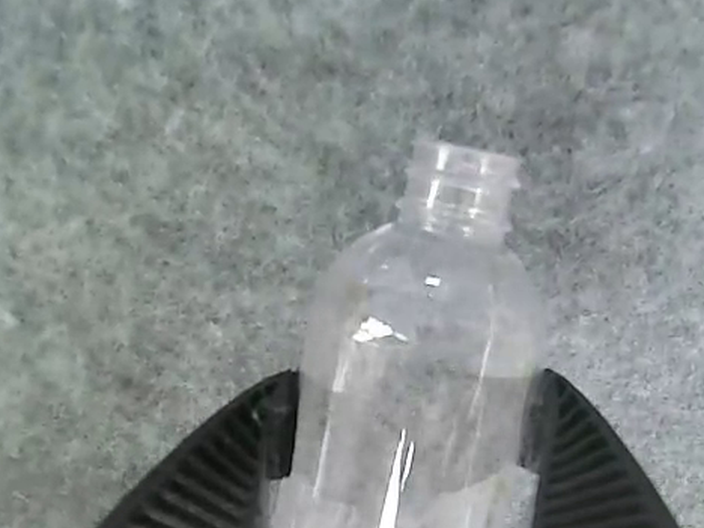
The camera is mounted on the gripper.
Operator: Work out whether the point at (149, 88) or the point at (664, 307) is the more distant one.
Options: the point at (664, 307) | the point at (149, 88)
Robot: the point at (664, 307)
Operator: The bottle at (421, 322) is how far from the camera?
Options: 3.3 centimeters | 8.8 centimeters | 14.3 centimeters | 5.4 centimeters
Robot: 14.3 centimeters
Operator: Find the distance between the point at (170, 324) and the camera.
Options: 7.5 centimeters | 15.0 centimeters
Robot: 15.0 centimeters
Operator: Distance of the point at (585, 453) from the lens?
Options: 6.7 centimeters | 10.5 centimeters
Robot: 10.5 centimeters
